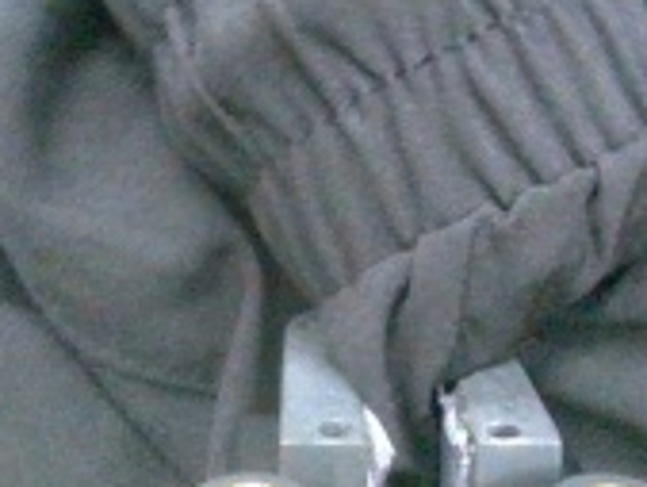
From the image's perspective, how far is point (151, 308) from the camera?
110mm

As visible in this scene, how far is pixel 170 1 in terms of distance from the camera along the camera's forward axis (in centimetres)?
9.9

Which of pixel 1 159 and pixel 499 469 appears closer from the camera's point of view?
pixel 499 469

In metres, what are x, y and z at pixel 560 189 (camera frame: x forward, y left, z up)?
(0.089, -0.025, 0.006)

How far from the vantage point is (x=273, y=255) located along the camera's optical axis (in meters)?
0.11

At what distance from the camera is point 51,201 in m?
0.11

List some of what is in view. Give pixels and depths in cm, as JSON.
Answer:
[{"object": "gathered elastic waistband", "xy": [488, 74], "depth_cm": 9.3}]

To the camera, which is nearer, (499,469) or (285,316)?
(499,469)

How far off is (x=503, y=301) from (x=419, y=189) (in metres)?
0.01

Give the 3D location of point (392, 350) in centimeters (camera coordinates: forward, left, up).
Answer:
(9.1, -0.7, -1.2)

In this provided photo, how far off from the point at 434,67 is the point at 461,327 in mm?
29

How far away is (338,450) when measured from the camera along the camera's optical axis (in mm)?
79

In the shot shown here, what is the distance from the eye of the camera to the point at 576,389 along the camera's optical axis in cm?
9.6

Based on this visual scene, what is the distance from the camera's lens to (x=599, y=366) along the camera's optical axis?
0.10m

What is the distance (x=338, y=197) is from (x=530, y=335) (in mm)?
27

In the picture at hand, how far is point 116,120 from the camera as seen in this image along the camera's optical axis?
0.390ft

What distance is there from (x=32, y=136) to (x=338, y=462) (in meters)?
0.07
